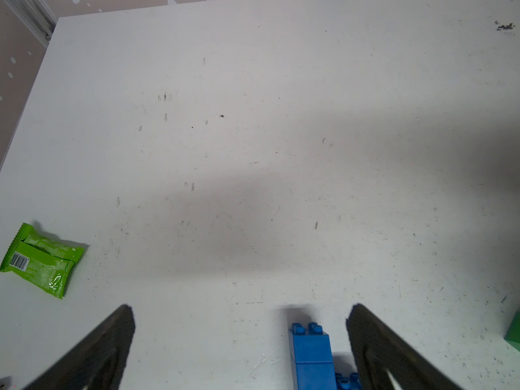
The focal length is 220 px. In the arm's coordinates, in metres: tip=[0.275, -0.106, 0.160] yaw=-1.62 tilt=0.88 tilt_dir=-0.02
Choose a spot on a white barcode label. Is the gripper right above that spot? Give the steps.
White barcode label: pixel (20, 260)
Spot straight below the gripper: (245, 301)
Offset right in the image ~ -0.255 m
Offset up in the image ~ 0.040 m
Image right, in the arm's axes = (cos(yaw), sin(yaw)) = (cos(-1.62), sin(-1.62)) = (-0.049, -0.999)
Image up, in the arm's axes = (-sin(yaw), cos(yaw)) = (0.999, -0.049)
Move = offset right * image right + offset up * image up = -0.255 * (-0.049, -0.999) + 0.040 * (0.999, -0.049) = (0.052, 0.253) m
Target = tip + move = (0.275, -0.106) + (0.052, 0.253) = (0.327, 0.147) m
Distance to move = sqrt(0.052**2 + 0.253**2) = 0.258 m
Lined up (within 0.02 m)? 0.258 >= 0.02, so no
